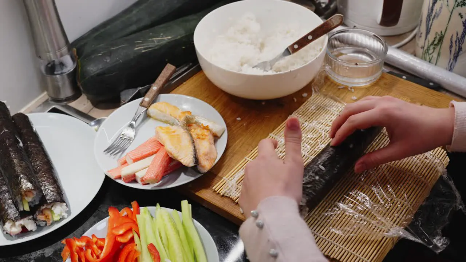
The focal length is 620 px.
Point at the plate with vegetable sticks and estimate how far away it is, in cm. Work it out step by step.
Location: (144, 238)
Opposite edges: (61, 242), (209, 235)
Apparent size = √((209 - 61)² + (242 - 235)²) = 148 px
Actual size ≈ 20.1 cm
Distance = focal length · actual size / apparent size = 620 · 20.1 / 148 = 84.2 cm
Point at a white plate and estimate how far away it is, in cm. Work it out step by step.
Location: (149, 132)
Opposite edges: (93, 147), (226, 125)
Apparent size = √((226 - 93)² + (147 - 125)²) = 135 px
Actual size ≈ 21.7 cm
Distance = focal length · actual size / apparent size = 620 · 21.7 / 135 = 99.7 cm
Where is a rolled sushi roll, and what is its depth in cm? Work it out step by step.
Location: (43, 173)
Opposite edges: (23, 114), (57, 220)
Apparent size = √((57 - 23)² + (220 - 114)²) = 111 px
Actual size ≈ 16.3 cm
Distance = focal length · actual size / apparent size = 620 · 16.3 / 111 = 91.0 cm
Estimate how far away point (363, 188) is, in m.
0.897
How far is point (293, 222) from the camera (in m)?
0.754
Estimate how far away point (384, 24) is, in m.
1.202
